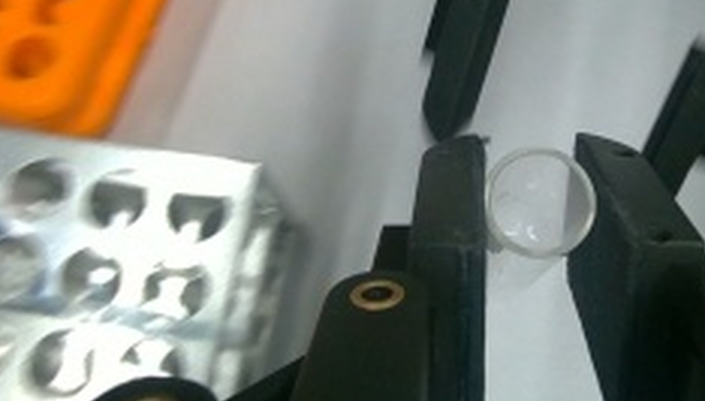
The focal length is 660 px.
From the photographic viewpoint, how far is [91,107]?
0.272 metres

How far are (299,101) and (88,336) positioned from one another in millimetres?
133

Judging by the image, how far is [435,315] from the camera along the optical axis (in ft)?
0.260

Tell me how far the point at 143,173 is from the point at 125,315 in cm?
4.1

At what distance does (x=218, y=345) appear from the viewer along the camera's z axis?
199 mm

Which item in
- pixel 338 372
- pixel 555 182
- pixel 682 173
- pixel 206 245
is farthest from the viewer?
pixel 206 245

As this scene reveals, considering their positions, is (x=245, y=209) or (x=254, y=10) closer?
(x=245, y=209)

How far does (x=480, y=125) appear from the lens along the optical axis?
0.281m

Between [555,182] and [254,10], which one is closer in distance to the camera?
[555,182]

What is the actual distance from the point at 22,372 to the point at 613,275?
0.558 feet

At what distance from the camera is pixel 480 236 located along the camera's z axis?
0.262 ft

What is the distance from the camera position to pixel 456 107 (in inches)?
5.74

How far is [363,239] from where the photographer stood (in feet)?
0.895

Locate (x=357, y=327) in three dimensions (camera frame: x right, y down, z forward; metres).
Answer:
(0.001, 0.013, 0.069)

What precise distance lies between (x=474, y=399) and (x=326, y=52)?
0.235m

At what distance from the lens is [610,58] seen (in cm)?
28.3

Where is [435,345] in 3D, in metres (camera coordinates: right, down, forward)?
(0.010, 0.017, 0.080)
